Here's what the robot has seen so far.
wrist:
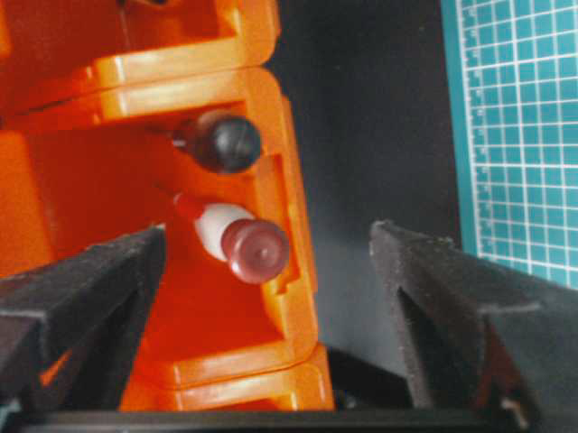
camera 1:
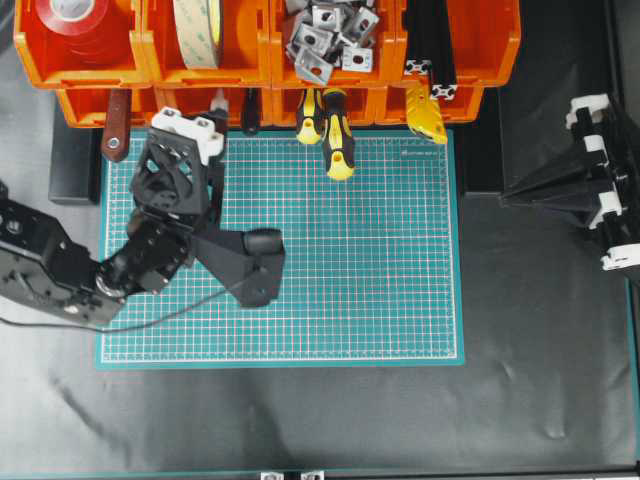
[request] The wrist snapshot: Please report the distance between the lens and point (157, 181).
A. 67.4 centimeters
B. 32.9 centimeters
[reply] B. 32.9 centimeters
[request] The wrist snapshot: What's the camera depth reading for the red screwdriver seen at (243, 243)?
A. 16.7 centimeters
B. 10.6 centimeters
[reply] A. 16.7 centimeters
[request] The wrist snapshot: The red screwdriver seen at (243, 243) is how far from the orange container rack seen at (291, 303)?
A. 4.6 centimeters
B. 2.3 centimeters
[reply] A. 4.6 centimeters
